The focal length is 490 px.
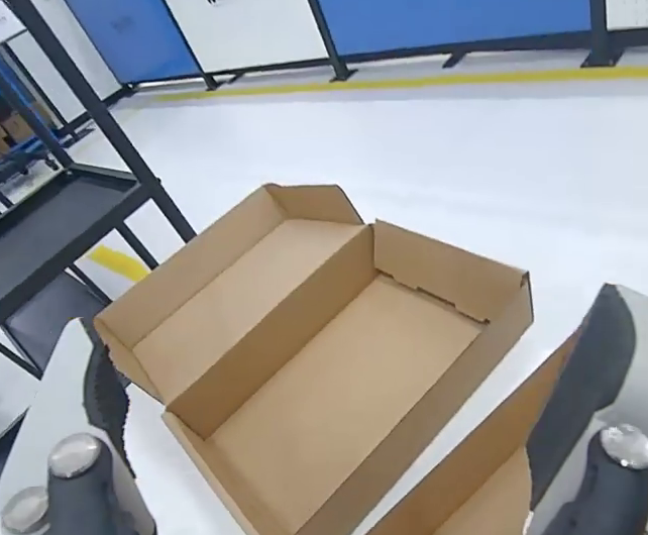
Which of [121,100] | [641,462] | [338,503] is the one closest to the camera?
[641,462]

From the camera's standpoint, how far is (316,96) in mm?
2345

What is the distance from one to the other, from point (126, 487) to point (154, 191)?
27.81 inches

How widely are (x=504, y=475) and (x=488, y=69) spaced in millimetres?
1811

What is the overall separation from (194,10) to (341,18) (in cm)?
109.0

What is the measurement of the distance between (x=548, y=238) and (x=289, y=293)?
2.563ft

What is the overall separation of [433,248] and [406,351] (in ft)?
0.346

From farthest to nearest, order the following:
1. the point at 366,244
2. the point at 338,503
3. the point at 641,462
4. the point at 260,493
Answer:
the point at 366,244 > the point at 260,493 > the point at 338,503 > the point at 641,462

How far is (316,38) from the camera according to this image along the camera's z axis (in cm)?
227.5

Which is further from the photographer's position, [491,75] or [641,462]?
[491,75]

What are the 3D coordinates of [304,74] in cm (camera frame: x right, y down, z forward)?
(-12.0, -103.1, 263.9)

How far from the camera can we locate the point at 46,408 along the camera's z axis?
95 millimetres

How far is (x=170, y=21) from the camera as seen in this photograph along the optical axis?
9.657ft

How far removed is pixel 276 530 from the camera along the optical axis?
0.413m

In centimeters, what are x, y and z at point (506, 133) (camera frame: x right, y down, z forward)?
(54.5, -40.3, 145.4)

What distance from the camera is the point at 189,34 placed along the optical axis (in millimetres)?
2888

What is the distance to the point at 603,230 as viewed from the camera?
3.378 ft

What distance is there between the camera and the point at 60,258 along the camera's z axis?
0.674 metres

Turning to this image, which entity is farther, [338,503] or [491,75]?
[491,75]

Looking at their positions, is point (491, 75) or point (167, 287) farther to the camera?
point (491, 75)

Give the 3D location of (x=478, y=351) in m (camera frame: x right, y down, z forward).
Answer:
(0.128, 0.072, 0.411)

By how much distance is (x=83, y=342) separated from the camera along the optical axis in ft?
0.349

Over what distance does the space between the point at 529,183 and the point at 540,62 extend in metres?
0.727
